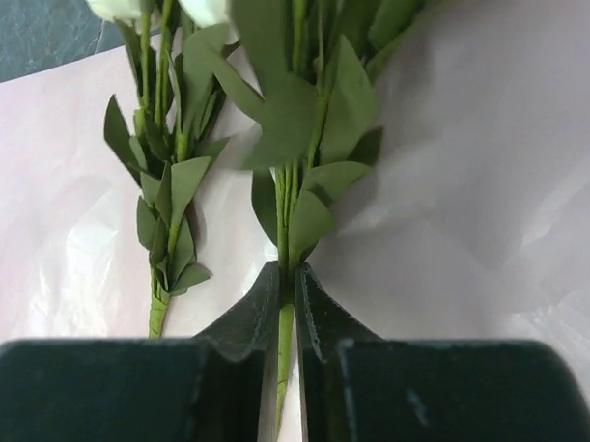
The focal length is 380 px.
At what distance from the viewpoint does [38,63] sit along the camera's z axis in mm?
253

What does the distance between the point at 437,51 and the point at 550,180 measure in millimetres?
52

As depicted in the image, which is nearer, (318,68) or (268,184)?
(318,68)

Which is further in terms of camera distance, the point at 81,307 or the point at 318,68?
the point at 81,307

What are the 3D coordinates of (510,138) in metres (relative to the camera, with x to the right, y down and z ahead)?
(0.063, -0.024, 0.110)

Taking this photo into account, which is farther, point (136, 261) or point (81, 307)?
point (81, 307)

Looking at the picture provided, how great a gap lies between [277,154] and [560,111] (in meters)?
0.082

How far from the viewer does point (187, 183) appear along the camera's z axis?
158mm

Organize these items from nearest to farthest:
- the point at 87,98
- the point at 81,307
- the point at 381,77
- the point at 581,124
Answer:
the point at 581,124, the point at 381,77, the point at 87,98, the point at 81,307

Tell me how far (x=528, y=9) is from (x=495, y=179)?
0.048 m

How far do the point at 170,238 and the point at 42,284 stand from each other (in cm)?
13.3

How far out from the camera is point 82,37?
222 mm

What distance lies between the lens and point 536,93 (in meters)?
0.105

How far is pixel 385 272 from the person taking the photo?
0.441ft

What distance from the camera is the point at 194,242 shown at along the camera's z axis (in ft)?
0.608

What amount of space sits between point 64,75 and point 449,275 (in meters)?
0.232

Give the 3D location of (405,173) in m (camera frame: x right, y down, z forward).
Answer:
(0.037, -0.016, 0.127)

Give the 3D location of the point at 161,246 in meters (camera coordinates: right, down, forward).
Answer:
(-0.062, 0.012, 0.175)

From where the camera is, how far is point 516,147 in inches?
4.30

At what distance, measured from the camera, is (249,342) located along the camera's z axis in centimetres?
7.4

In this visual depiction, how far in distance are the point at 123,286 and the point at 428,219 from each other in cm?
17.8

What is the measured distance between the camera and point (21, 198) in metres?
0.242

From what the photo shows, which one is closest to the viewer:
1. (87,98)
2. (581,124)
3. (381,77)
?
(581,124)
